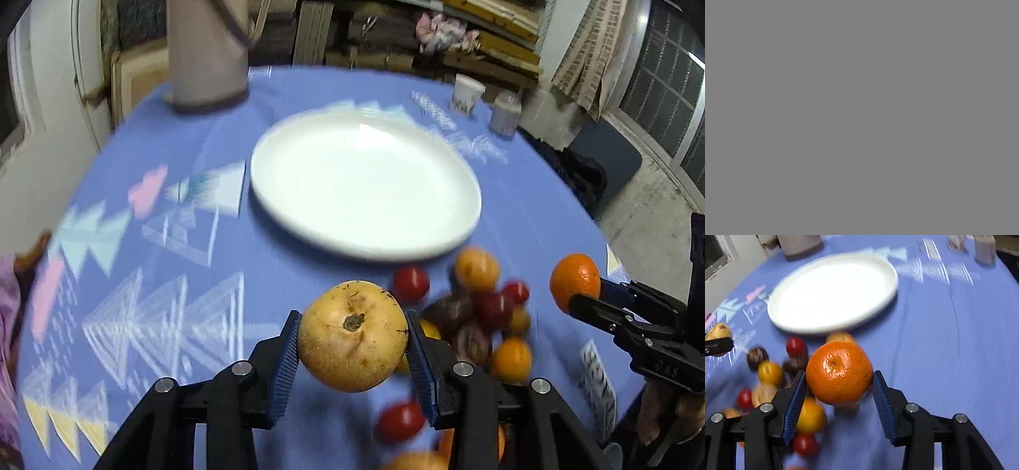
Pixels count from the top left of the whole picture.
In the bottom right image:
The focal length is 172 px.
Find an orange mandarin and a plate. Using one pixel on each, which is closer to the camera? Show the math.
Orange mandarin: at (839, 372), depth ≈ 10.3 cm
Plate: at (832, 294), depth ≈ 33.7 cm
Comparison: 10.3 < 33.7
Closer: orange mandarin
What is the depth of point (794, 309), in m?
0.334
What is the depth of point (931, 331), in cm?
22.5
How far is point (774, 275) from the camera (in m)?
0.522
